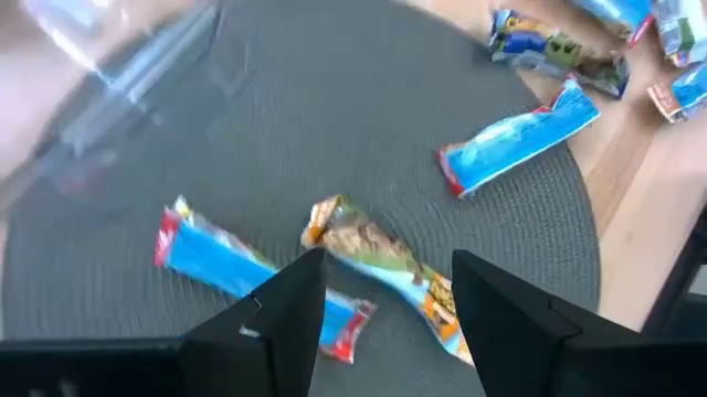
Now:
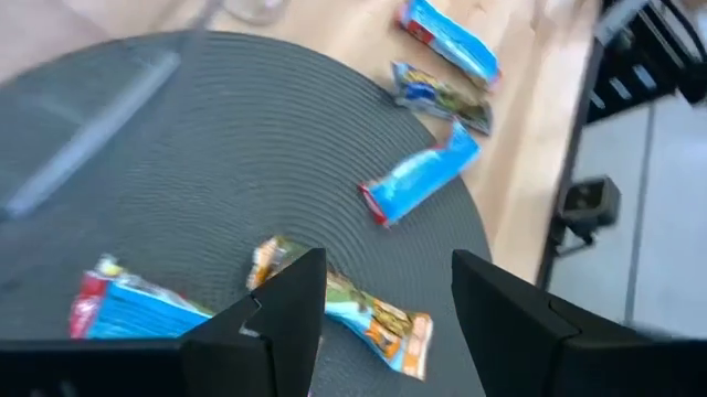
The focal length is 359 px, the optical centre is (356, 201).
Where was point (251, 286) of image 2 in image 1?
[304, 243]
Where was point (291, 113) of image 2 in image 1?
[367, 68]
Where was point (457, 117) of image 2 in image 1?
[575, 75]
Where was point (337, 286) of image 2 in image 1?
[393, 254]
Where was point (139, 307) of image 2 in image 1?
[201, 243]
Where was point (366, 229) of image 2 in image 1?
[437, 198]
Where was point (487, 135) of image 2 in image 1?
[616, 97]
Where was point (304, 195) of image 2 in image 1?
[372, 156]
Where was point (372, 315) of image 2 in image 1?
[428, 290]
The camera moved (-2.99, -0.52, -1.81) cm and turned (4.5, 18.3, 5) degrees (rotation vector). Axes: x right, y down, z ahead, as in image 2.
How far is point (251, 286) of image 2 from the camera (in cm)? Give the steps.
Same point in image 1: (304, 243)
Lens distortion: small
With the camera's turn undone = (304, 243) rotated by (-4.5, -18.3, -5) degrees = (181, 288)
Disparity in x = 181 - 251 = -70 px
Pixels from centre = 181 - 356 = -175 px
Depth = (focal length * move right - pixels from centre * move ahead) / disparity = (359 * (-2.99) - (-175) * (-1.81)) / (-70) = (-1073.41 - 316.75) / (-70) = -1390.16 / (-70) = 19.9 cm
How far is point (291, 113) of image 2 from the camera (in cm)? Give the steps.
Same point in image 1: (367, 68)
Lens distortion: small
With the camera's turn undone = (367, 68) rotated by (-4.5, -18.3, -5) degrees = (240, 99)
Disparity in x = 240 - 291 = -51 px
Pixels from centre = 240 - 356 = -116 px
Depth = (focal length * move right - pixels from centre * move ahead) / disparity = (359 * (-2.99) - (-116) * (-1.81)) / (-51) = (-1073.41 - 209.96) / (-51) = -1283.37 / (-51) = 25.2 cm
